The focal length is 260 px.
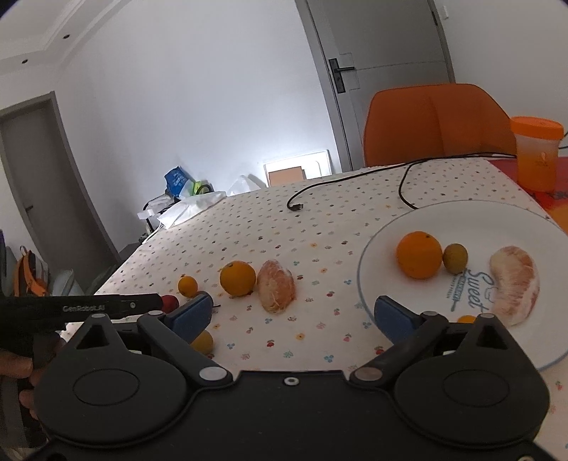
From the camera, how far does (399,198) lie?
1.193ft

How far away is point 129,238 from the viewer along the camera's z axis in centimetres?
247.5

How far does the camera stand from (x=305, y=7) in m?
1.197

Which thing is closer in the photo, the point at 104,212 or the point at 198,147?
the point at 198,147

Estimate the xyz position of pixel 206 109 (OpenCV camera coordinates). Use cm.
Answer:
(-60.6, -89.8, 167.7)

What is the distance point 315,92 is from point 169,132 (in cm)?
115.5

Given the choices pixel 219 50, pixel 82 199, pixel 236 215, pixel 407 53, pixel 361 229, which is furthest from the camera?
pixel 82 199

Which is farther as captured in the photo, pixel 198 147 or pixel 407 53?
pixel 198 147

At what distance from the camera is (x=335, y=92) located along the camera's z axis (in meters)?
1.471

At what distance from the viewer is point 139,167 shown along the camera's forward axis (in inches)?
79.12

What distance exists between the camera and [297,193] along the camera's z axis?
0.511 metres

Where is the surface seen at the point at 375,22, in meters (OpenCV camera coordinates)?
(0.511, -1.304, 1.174)

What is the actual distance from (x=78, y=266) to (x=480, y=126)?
3.049 metres

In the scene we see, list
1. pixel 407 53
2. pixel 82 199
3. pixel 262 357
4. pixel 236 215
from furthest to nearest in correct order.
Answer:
pixel 82 199
pixel 407 53
pixel 236 215
pixel 262 357

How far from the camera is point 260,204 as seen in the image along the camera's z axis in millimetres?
508

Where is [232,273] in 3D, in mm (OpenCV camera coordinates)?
(-61, 40, 267)

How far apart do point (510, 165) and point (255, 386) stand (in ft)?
1.799

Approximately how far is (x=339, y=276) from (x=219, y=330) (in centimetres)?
13.0

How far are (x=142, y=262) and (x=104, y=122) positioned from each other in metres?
2.265

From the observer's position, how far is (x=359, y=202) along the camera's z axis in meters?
0.399

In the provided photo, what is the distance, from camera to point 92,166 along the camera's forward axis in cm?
207.5

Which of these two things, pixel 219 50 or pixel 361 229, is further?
pixel 219 50

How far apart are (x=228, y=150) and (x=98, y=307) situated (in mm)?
1812
